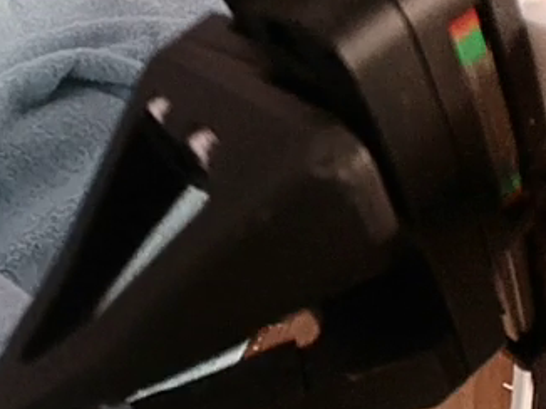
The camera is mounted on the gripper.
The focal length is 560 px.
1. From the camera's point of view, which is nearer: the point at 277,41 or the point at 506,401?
point at 277,41
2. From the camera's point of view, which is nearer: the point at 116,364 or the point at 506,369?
point at 116,364
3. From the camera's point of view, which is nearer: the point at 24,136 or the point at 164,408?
point at 164,408
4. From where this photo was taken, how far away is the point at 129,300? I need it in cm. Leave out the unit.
7.6
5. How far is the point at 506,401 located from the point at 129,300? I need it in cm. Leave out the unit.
26.5
